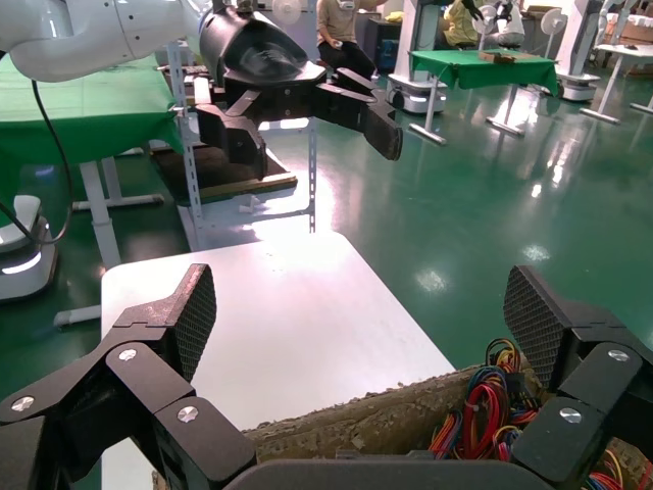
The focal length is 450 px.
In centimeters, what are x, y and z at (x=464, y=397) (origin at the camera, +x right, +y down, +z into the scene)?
(13.3, 14.7, 42.5)

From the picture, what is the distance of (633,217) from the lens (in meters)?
2.376

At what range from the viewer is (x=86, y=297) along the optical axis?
1670 millimetres

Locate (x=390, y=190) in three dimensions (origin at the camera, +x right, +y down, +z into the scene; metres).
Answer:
(0.370, -0.317, 2.590)

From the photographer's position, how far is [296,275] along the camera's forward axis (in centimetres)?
95.0

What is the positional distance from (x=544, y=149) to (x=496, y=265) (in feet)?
5.502

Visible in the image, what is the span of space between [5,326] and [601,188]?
3.078 meters

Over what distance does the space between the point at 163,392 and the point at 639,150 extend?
402.0 cm

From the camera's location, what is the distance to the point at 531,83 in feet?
10.767

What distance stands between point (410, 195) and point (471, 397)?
86.03 inches

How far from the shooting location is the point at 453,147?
3.184 meters

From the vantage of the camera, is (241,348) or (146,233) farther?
(146,233)

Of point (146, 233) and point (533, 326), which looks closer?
point (533, 326)

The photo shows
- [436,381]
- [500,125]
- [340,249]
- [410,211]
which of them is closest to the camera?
[436,381]

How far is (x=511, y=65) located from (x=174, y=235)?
261.0cm

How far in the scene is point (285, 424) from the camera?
1.218 ft

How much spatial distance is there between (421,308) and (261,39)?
147.8 centimetres

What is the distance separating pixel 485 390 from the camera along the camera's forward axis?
15.57 inches

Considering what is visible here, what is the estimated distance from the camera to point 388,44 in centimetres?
413.9

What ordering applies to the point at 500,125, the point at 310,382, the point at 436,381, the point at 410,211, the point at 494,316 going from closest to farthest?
1. the point at 436,381
2. the point at 310,382
3. the point at 494,316
4. the point at 410,211
5. the point at 500,125

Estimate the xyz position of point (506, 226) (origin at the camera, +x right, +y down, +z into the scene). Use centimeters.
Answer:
(91.9, -9.6, 226.1)

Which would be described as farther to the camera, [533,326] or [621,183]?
[621,183]

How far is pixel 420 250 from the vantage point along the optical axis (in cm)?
205.0
